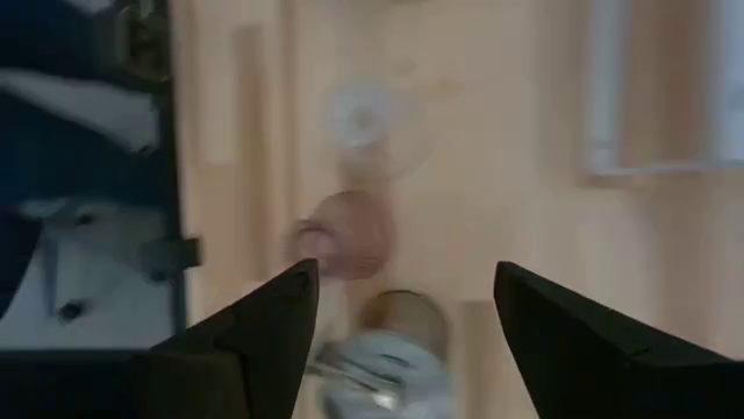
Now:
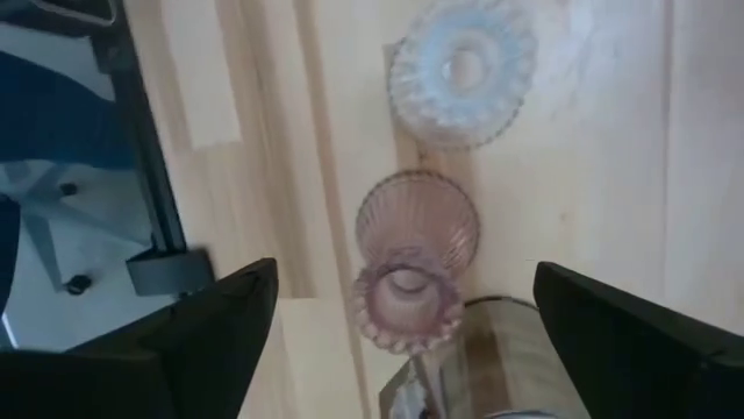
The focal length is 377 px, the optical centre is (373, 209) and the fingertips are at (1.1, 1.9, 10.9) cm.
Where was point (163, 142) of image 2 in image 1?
[185, 158]
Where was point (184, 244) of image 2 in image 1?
[185, 233]
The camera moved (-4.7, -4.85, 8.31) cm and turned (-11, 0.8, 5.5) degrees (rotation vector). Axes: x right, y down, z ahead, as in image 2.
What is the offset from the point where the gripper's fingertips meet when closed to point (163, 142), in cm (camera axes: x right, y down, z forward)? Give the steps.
In image 1: (185, 158)
Lens distortion: small
With the camera's turn undone = (185, 158) rotated by (11, -0.8, -5.5) degrees = (163, 101)
Parallax in y = 101 − 142 = -41 px
Pixels from centre = 101 − 209 = -108 px
Depth = (focal length × move down − pixels from centre × move ahead) ÷ parallax = (377 × (-4.85) − (-108) × 8.31) ÷ (-41) = (-1828.45 − (-897.48)) ÷ (-41) = -930.97 ÷ (-41) = 22.7 cm
Right of the camera = (x − centre x) × depth ÷ focal length = (163 − 373) × 22.7 ÷ 377 = -12.6 cm
Down from the camera = (y − centre y) × depth ÷ focal length = (142 − 209) × 22.7 ÷ 377 = -4.0 cm
Offset = (right, down, depth) − fingertips = (-12.6, -4.0, 22.7) − (1.1, 1.9, 10.9) = (-13.7, -5.9, 11.8) cm
Between the fingers? no
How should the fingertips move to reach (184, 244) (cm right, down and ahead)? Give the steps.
In image 1: (185, 233)
Lens distortion: small
With the camera's turn undone = (185, 233) rotated by (11, -0.8, -5.5) degrees = (178, 179)
Parallax in y = 179 − 244 = -65 px
Pixels from centre = 179 − 209 = -30 px
Depth = (focal length × move down − pixels from centre × move ahead) ÷ parallax = (377 × (-4.85) − (-30) × 8.31) ÷ (-65) = (-1828.45 − (-249.3)) ÷ (-65) = -1579.15 ÷ (-65) = 24.3 cm
Right of the camera = (x − centre x) × depth ÷ focal length = (184 − 373) × 24.3 ÷ 377 = -12.2 cm
Down from the camera = (y − centre y) × depth ÷ focal length = (244 − 209) × 24.3 ÷ 377 = 2.3 cm
Offset = (right, down, depth) − fingertips = (-12.2, 2.3, 24.3) − (1.1, 1.9, 10.9) = (-13.3, 0.4, 13.4) cm
Between the fingers? no
